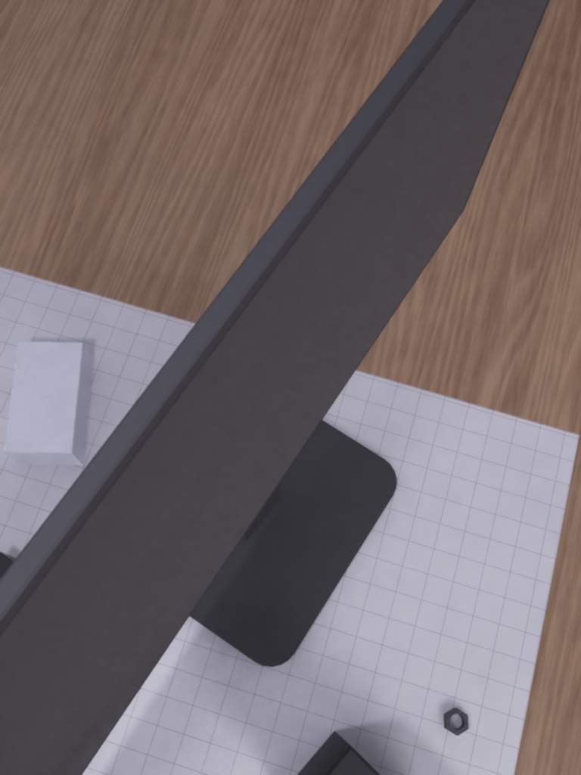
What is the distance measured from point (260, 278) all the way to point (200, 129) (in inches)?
58.05

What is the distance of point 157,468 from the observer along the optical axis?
30.0 centimetres

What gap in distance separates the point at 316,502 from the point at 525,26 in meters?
0.443

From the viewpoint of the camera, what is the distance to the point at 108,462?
25.7 centimetres

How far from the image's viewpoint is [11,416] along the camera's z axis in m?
0.749

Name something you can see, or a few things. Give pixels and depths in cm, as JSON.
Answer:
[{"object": "nut", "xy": [464, 720], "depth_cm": 70.4}]

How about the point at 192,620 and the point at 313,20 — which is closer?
the point at 192,620

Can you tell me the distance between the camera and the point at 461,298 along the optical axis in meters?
1.550

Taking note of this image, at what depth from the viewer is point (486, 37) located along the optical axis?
0.394 meters

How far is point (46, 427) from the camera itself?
746 mm

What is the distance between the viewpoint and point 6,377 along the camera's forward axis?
0.810m

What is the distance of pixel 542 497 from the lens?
2.559 ft

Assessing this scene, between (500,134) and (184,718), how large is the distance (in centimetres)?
136.1

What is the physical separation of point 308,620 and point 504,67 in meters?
0.478

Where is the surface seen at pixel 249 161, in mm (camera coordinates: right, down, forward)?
(-83, -453, 1641)

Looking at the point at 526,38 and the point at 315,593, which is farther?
the point at 315,593

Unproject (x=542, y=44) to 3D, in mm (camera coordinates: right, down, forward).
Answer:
(541, -735, 1753)

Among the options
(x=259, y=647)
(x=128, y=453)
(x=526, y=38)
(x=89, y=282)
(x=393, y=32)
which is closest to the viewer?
(x=128, y=453)
